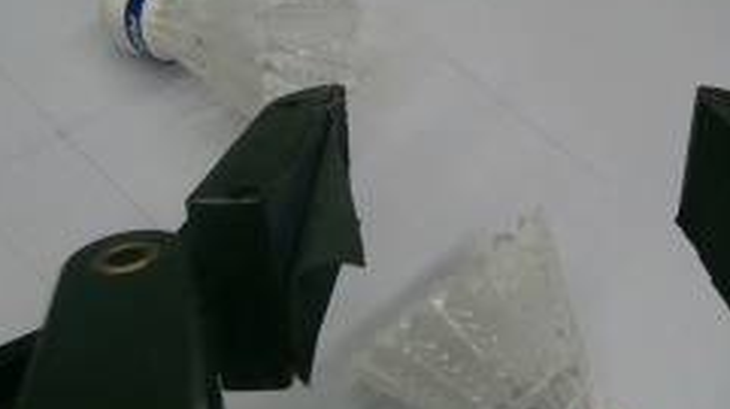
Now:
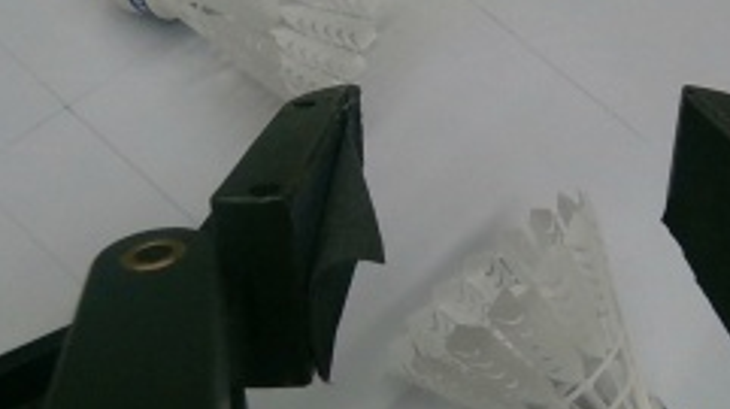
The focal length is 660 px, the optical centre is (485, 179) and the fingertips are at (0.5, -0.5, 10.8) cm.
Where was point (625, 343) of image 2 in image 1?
[581, 361]
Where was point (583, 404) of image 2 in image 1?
[537, 407]
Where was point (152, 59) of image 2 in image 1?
[147, 95]
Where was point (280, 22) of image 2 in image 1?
[266, 66]
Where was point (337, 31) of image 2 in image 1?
[320, 77]
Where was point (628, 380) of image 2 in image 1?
[582, 386]
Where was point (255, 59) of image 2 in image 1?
[242, 90]
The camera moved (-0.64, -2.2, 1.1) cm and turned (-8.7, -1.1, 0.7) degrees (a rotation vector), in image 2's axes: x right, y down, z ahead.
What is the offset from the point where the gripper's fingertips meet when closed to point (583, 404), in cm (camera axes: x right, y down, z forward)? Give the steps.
In image 1: (537, 407)
Lens distortion: small
Without the rotation = (537, 407) rotated by (8.7, 1.1, -0.7) degrees = (550, 299)
Shift in y = 299 - 404 = -105 px
Pixels from centre = 299 - 179 = 120 px
Depth = (focal length × move down - pixels from centre × move ahead) / shift = (660 × (-2.2) - 120 × 1.1) / (-105) = (-1452 - 132) / (-105) = -1584 / (-105) = 15.1 cm
Right of the camera = (x - centre x) × depth / focal length = (583 - 485) × 15.1 / 660 = 2.2 cm
Down from the camera = (y - centre y) × depth / focal length = (404 - 179) × 15.1 / 660 = 5.1 cm
Offset = (right, down, depth) - fingertips = (2.2, 5.1, 15.1) - (0.5, -0.5, 10.8) = (1.7, 5.6, 4.3) cm
Would closing now pinch that exact spot? no
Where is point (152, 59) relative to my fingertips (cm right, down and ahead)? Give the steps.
In image 1: (147, 95)
Lens distortion: small
Without the rotation = (147, 95) rotated by (8.7, 1.1, -0.7) degrees = (151, -4)
Shift in y = -4 - 59 = -63 px
Pixels from centre = -4 - 179 = -183 px
Depth = (focal length × move down - pixels from centre × move ahead) / shift = (660 × (-2.2) - (-183) × 1.1) / (-63) = (-1452 - (-201.3)) / (-63) = -1250.7 / (-63) = 19.9 cm
Right of the camera = (x - centre x) × depth / focal length = (152 - 485) × 19.9 / 660 = -10.0 cm
Down from the camera = (y - centre y) × depth / focal length = (59 - 179) × 19.9 / 660 = -3.6 cm
Offset = (right, down, depth) - fingertips = (-10.0, -3.6, 19.9) - (0.5, -0.5, 10.8) = (-10.5, -3.1, 9.1) cm
Would closing now pinch that exact spot? no
